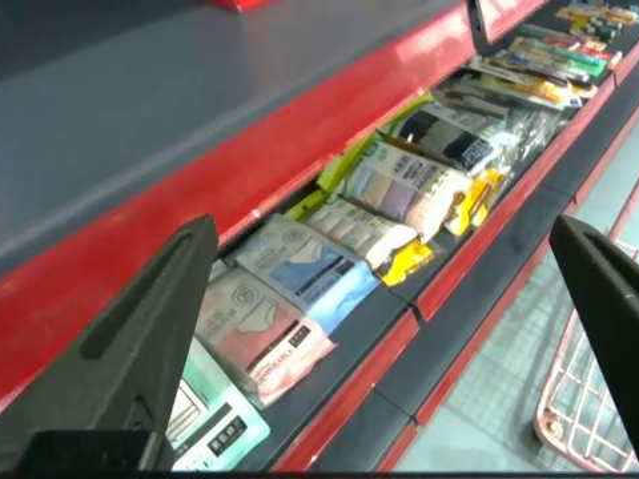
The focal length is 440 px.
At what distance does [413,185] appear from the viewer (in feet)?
2.26

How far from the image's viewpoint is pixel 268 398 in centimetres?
52.0

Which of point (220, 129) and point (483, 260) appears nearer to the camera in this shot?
point (220, 129)

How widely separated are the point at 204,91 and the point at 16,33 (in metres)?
0.18

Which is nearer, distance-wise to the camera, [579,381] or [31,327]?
[31,327]

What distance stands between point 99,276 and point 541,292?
121.3 centimetres

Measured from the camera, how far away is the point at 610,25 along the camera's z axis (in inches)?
44.12

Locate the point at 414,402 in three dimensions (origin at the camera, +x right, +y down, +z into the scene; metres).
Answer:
(0.203, 0.347, 0.901)

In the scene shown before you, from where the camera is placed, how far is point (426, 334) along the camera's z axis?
98.8 cm

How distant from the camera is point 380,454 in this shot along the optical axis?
84.7 centimetres

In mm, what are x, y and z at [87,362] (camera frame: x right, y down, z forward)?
(-44, 24, 86)

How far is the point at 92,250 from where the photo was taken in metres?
0.17

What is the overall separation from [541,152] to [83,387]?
89.6cm

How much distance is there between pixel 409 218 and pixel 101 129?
526mm

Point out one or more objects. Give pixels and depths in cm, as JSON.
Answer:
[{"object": "shelf", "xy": [73, 120], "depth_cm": 22.0}, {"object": "packets", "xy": [328, 266], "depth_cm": 62.1}]

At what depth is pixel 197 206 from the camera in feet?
0.65

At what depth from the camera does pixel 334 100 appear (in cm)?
24.0

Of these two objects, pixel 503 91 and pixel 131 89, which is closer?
pixel 131 89
